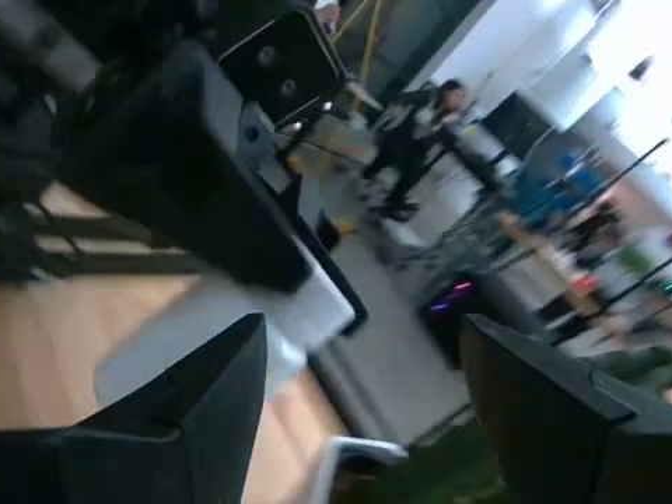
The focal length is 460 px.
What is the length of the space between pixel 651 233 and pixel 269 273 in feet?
11.967

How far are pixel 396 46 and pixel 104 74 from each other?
11.501 feet

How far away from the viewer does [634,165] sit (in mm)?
3140

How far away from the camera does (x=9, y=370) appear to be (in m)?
0.371

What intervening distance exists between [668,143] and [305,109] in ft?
12.651

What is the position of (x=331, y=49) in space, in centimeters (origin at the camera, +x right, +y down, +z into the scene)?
(-0.2, -8.7, 19.5)

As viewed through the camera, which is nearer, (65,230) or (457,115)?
(65,230)

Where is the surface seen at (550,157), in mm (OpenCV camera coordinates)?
(1480, -652, 3147)

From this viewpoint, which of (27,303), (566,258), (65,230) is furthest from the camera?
(566,258)

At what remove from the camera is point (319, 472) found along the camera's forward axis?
0.341 metres

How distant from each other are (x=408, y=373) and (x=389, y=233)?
1311 millimetres

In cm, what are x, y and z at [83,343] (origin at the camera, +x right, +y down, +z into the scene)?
(-24.6, 8.9, 43.3)

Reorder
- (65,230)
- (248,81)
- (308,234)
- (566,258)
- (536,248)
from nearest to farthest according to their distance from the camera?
(308,234) < (248,81) < (65,230) < (536,248) < (566,258)

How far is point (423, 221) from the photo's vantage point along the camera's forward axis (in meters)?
3.994

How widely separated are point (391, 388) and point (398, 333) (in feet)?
1.700

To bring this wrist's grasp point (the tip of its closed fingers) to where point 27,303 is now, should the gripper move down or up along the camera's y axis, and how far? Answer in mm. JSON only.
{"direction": "down", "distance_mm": 30}

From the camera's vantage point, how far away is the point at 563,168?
3206 millimetres

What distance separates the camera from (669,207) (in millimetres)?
3035

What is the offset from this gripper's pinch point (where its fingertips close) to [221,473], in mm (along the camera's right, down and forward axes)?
(-27, 17, -37)

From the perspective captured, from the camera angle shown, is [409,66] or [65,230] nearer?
[65,230]

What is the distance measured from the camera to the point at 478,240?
3240mm

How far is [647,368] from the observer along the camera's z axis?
26.0cm

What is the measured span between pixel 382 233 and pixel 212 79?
3.655 m

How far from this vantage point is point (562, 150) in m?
3.129

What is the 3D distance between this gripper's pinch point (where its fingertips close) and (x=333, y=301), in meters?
0.023

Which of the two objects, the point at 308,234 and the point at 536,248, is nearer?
the point at 308,234

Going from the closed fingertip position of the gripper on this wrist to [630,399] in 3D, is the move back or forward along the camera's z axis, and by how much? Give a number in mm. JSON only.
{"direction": "back", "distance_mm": 45}
